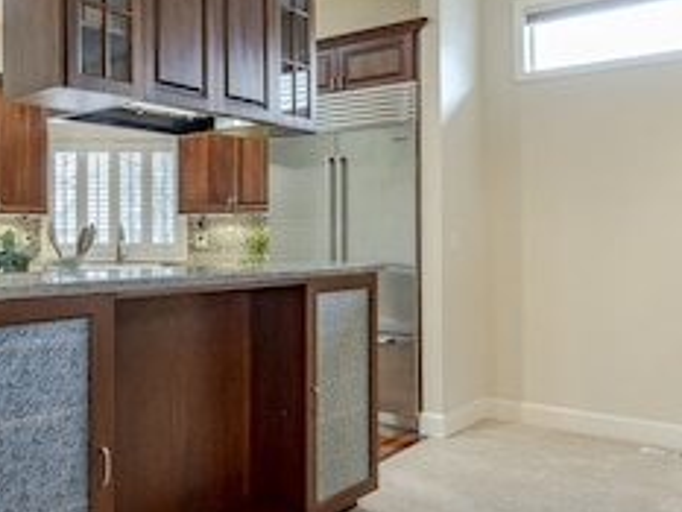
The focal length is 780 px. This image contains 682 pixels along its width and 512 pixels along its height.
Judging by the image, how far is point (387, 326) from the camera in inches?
199

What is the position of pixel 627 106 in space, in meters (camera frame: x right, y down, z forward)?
(1.55, -0.87, 5.01)

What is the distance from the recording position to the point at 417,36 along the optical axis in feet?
16.2

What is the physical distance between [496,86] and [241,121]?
254 centimetres

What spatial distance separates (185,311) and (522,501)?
185 cm

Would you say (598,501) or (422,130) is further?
(422,130)

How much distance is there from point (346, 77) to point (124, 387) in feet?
10.3

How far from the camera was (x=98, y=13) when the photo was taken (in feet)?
8.17

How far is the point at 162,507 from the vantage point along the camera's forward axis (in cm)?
278

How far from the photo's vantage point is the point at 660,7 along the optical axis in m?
4.98

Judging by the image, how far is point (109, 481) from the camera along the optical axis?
6.88ft

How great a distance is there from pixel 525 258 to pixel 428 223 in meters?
0.80

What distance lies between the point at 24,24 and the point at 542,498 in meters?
3.03

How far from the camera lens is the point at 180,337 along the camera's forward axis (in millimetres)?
2842

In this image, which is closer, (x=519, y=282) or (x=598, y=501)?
(x=598, y=501)

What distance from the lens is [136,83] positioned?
2618mm

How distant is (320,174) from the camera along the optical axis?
527 centimetres

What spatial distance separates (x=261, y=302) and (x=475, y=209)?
2.41m

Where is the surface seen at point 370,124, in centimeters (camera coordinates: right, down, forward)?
(13, -83, 508)

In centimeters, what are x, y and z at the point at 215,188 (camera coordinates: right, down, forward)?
(-106, -55, 625)
